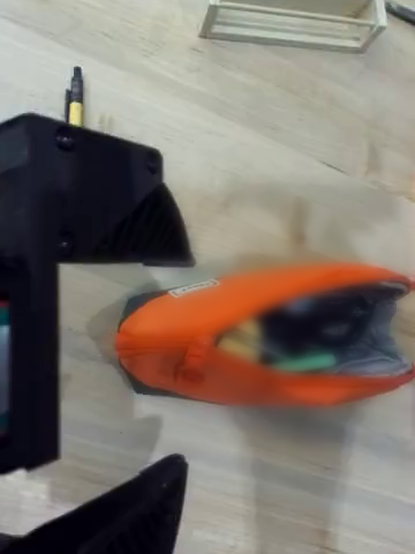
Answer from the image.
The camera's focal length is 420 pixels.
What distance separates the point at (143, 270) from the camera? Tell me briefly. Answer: 35.6cm or so.
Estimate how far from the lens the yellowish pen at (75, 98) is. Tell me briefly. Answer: That's 35.4cm.
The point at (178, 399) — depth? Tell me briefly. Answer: 34.9cm.
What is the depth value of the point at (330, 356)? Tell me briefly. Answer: Approximately 34.6cm.
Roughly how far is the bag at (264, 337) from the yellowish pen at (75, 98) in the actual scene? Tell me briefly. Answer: Approximately 25.6cm.
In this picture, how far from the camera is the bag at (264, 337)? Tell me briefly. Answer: The bag at (264, 337) sits about 33.7cm away.
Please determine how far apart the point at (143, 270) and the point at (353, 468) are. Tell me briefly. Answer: Somewhere around 25.6cm.
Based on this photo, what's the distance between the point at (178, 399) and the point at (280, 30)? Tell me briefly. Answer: 36.8cm or so.
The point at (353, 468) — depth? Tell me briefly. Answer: Roughly 38.1cm.
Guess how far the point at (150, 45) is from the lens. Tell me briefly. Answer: That's 38.8cm.
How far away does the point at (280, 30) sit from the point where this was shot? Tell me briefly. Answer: Approximately 41.7cm.
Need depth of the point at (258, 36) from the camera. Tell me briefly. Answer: Close to 40.9cm.
